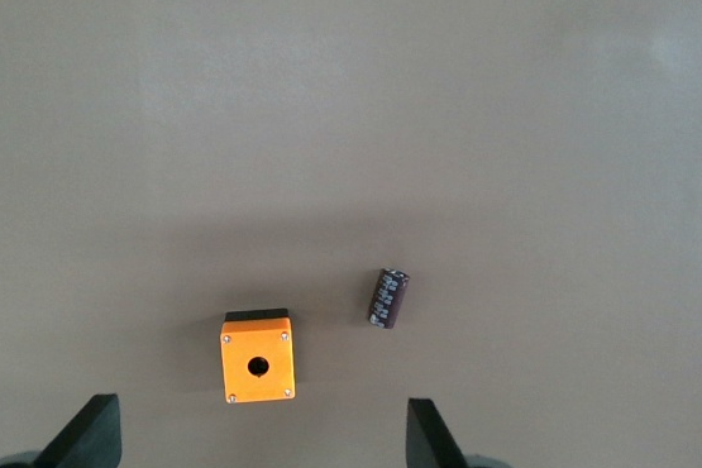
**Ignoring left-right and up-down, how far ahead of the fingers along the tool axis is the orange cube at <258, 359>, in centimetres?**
Only counting the approach direction, the orange cube at <258, 359> is forward of the fingertip plane by 35.1 cm.

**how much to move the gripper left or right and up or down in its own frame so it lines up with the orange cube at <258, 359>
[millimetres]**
To center the orange cube at <258, 359> on the tool axis, the gripper moves 31 mm to the left and 119 mm down.

